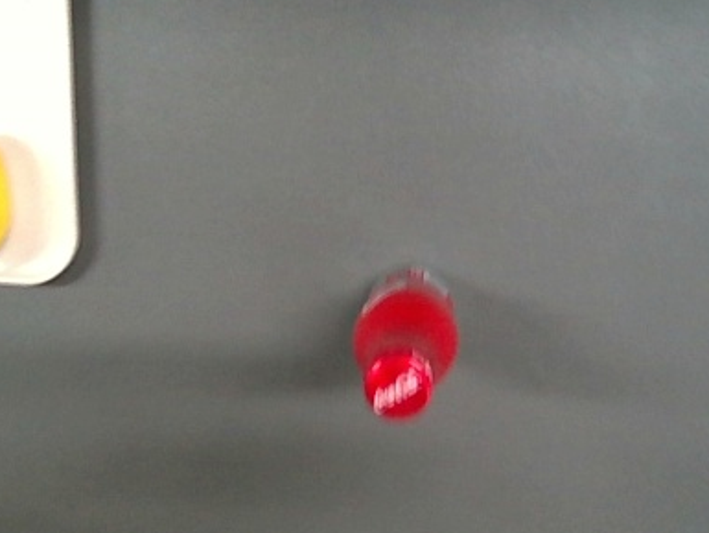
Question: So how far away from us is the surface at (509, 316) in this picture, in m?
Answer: 0.443 m

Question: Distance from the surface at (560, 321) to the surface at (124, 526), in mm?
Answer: 327 mm

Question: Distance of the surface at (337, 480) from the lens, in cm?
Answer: 46.6 cm

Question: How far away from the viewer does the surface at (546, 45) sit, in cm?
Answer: 42.2 cm

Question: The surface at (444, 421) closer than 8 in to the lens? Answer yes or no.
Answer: no

